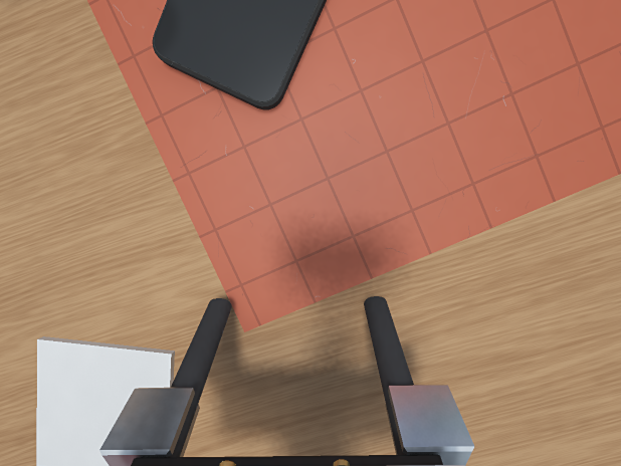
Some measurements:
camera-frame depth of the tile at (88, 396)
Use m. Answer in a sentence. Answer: From where the picture was taken, the tile at (88, 396) is about 0.17 metres away.
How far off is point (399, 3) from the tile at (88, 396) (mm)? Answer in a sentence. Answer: The segment joining the tile at (88, 396) and point (399, 3) has a length of 282 millimetres.
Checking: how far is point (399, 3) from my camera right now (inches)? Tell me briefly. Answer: Point (399, 3) lies at roughly 6 inches from the camera.
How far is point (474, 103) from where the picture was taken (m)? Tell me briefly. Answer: The range from the camera to point (474, 103) is 0.15 metres.
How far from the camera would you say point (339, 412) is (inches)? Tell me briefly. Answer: The camera is separated from point (339, 412) by 7 inches.
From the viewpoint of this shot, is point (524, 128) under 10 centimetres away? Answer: No.
